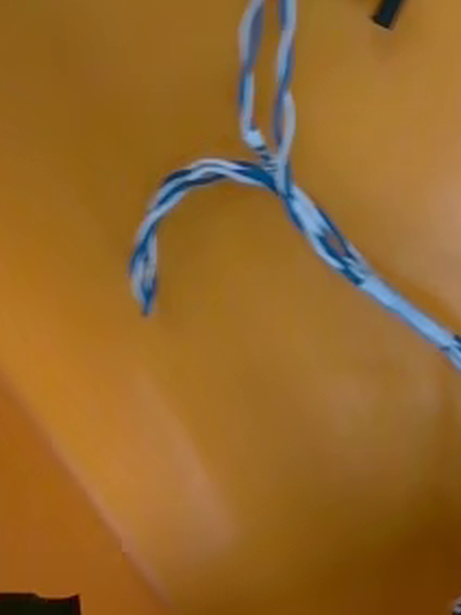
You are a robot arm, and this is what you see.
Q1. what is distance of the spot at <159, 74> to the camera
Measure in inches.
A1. about 5.7 inches

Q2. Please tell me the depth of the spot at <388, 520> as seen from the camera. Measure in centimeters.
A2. about 18.5 centimeters

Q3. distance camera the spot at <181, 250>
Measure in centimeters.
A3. about 16.0 centimeters

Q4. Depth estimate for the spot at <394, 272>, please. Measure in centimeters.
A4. about 16.0 centimeters

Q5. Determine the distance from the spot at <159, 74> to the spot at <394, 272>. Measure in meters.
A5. about 0.056 meters

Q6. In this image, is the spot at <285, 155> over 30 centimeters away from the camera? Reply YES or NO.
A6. NO

